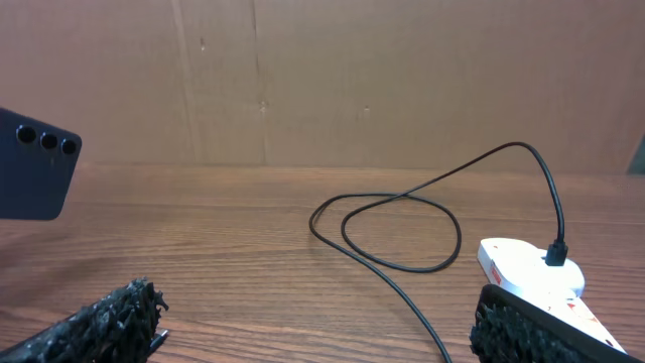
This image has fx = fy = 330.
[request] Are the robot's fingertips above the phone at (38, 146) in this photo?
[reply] no
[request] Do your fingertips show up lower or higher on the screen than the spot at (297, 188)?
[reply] lower
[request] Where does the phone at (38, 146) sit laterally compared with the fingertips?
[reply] left 0.211 m
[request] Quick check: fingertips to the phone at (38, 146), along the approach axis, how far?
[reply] 0.157 m
